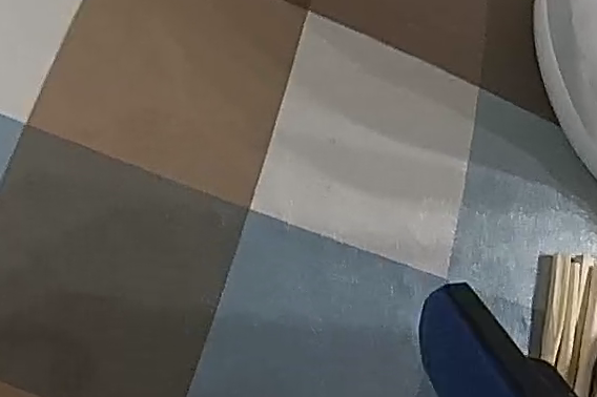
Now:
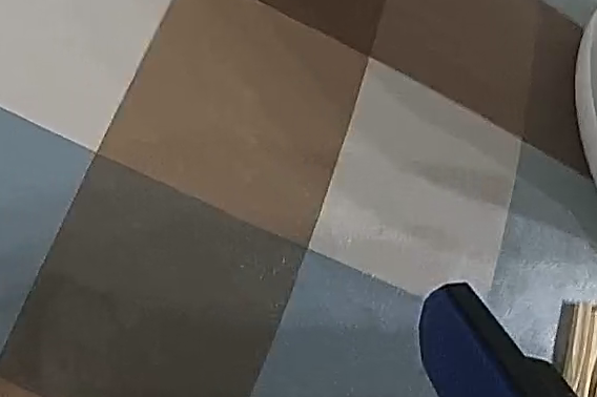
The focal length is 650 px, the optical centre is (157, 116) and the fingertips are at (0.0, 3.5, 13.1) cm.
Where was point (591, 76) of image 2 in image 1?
[549, 18]
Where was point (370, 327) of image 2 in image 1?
[323, 288]
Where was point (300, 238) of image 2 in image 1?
[240, 200]
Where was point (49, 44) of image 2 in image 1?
out of view
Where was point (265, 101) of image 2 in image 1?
[198, 62]
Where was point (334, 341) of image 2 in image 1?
[286, 305]
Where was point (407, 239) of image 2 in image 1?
[358, 196]
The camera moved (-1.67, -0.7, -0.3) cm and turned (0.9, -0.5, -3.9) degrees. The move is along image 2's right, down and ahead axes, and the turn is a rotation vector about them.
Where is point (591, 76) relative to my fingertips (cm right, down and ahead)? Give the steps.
Match in image 1: (549, 18)
Lens distortion: too large to triangulate
Depth ≈ 18.7 cm
Right of the camera ≈ 14.9 cm
Down from the camera ≈ -1.4 cm
Offset = (right, down, depth) - fingertips = (14.9, -1.4, 18.7) - (0.0, 3.5, 13.1) = (14.9, -4.9, 5.6) cm
Would the fingertips close on that exact spot? no
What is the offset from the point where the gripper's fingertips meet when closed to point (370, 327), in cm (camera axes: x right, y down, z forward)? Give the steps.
Match in image 1: (323, 288)
Lens distortion: too large to triangulate
Depth ≈ 16.5 cm
Right of the camera ≈ 5.9 cm
Down from the camera ≈ 5.8 cm
Offset = (right, down, depth) - fingertips = (5.9, 5.8, 16.5) - (0.0, 3.5, 13.1) = (5.9, 2.3, 3.4) cm
Would the fingertips close on that exact spot? no
